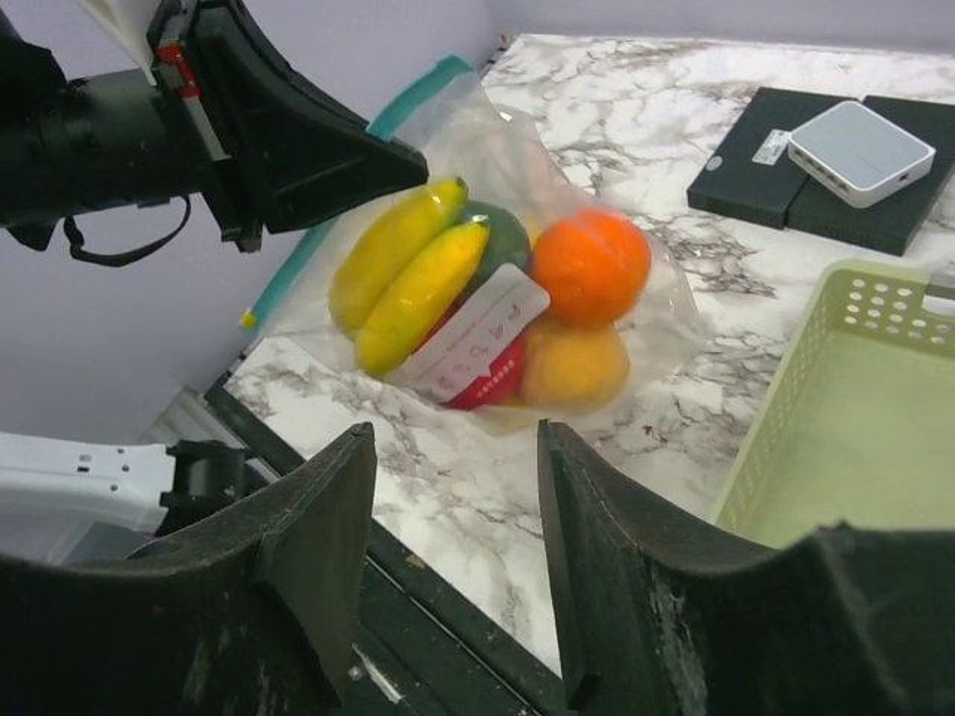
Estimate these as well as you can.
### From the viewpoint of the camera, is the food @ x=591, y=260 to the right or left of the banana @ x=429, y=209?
right

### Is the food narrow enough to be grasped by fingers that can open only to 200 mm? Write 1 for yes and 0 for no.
1

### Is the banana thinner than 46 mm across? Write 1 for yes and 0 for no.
1

